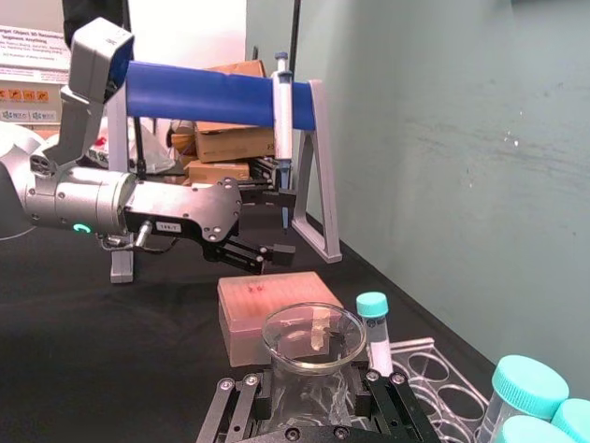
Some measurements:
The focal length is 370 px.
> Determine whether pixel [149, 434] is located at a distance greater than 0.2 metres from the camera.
Yep.
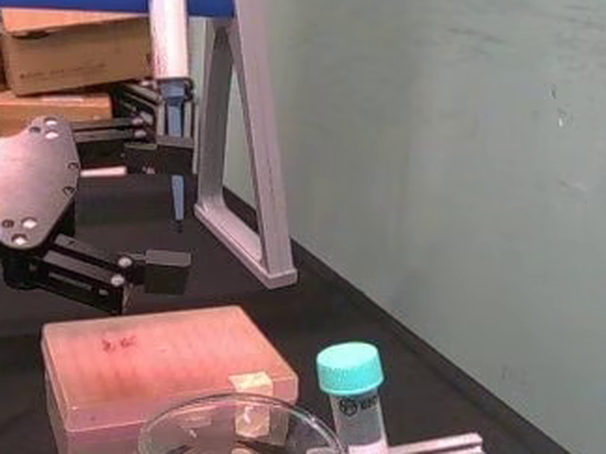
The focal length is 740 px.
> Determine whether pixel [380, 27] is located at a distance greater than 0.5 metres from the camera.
Yep.
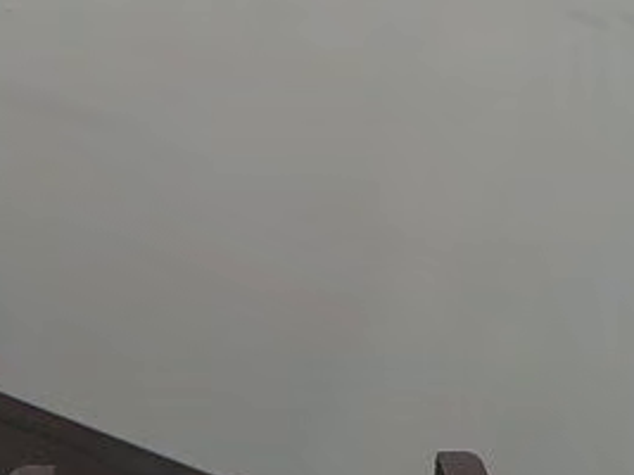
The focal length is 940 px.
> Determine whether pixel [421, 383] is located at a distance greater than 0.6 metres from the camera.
Yep.
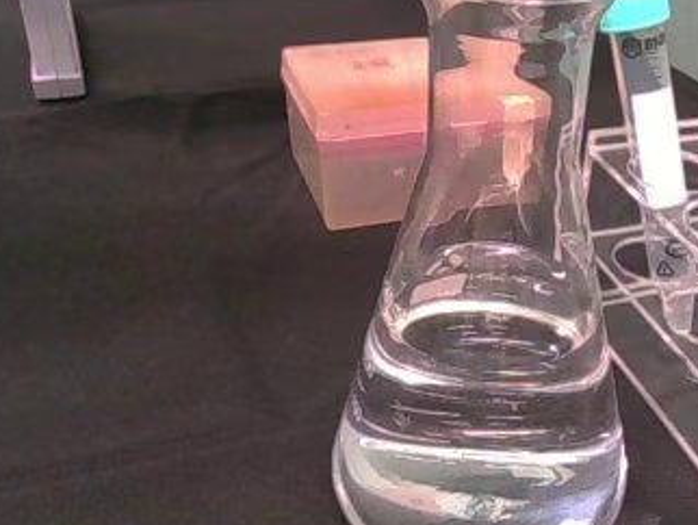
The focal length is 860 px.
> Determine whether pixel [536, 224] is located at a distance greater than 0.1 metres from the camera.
Yep.
